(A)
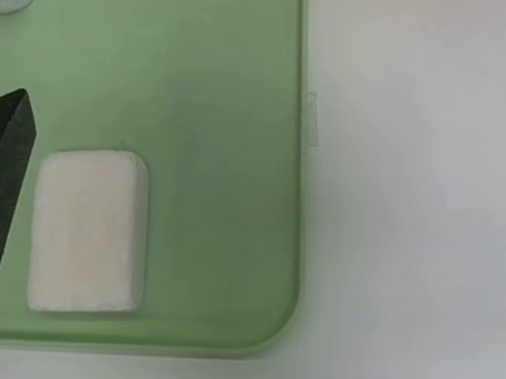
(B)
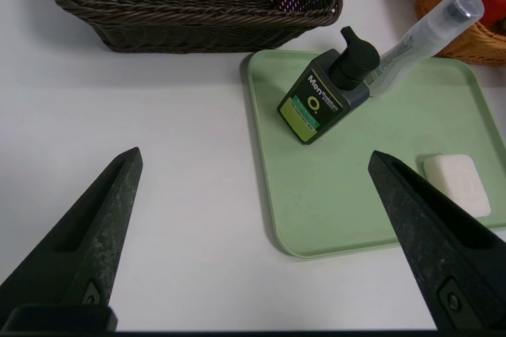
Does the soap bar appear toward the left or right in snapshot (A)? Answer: left
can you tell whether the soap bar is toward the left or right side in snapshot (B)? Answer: right
